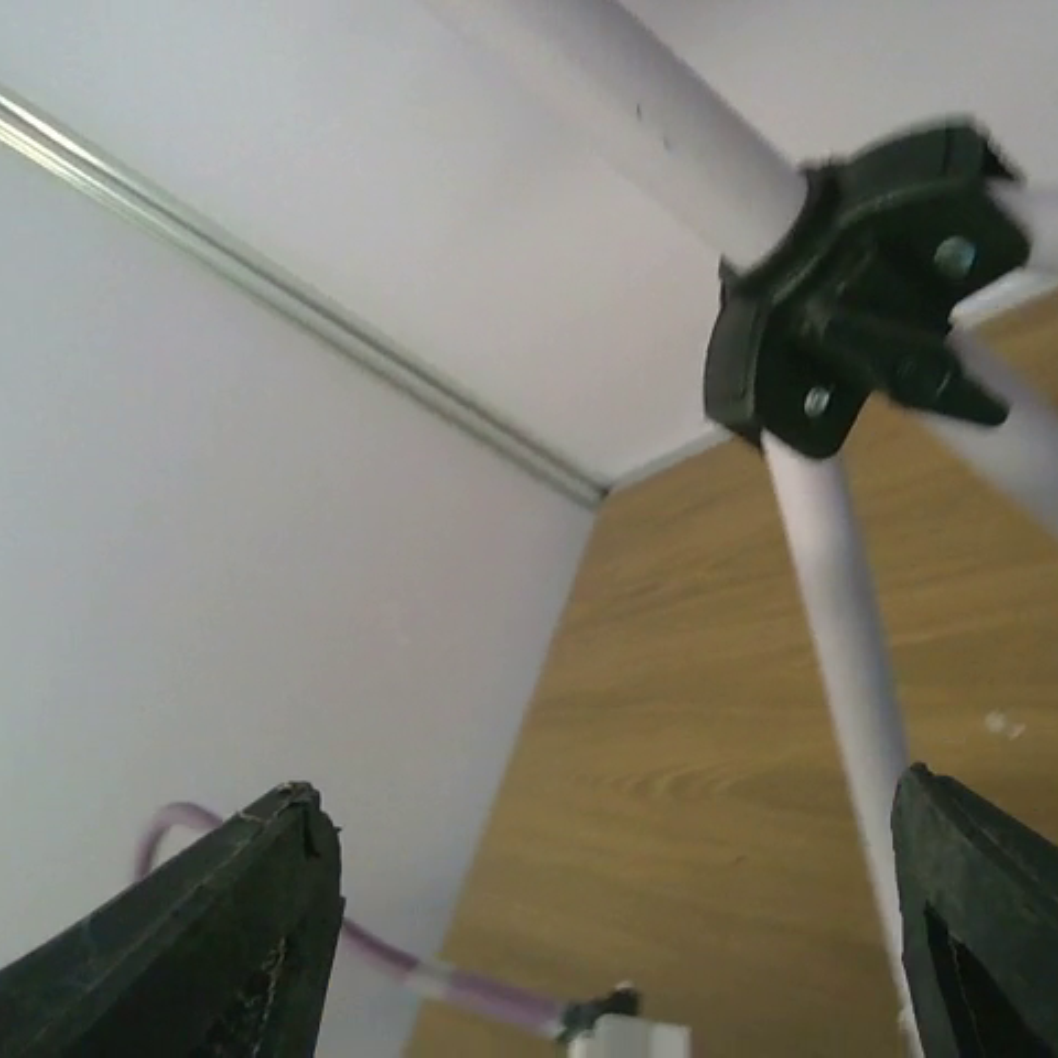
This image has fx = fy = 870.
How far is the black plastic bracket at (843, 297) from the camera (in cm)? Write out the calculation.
Real size ≈ 5.2 cm
Opposite edges: (714, 323), (1023, 263)
Size in pixels = √((1023 − 714)² + (323 − 263)²) = 315 px
Distance from the camera = focal length × real size / size in pixels = 870 × 5.2 / 315 = 14.4 cm
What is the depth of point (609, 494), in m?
0.85
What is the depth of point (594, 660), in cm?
70.1
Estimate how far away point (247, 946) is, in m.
0.08
